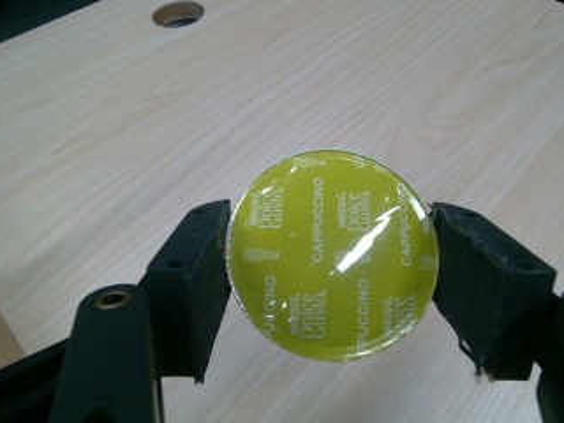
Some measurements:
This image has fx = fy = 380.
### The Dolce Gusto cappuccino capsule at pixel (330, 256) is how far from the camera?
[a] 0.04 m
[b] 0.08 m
[b]

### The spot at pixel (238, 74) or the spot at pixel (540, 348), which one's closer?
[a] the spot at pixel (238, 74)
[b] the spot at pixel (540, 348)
[b]

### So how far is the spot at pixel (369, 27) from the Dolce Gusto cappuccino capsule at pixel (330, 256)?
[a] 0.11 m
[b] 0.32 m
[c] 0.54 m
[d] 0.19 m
[b]

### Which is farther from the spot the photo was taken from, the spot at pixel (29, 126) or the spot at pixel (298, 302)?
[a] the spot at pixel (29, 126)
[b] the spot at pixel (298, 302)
[a]

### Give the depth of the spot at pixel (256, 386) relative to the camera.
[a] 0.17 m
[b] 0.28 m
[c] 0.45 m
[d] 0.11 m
[a]

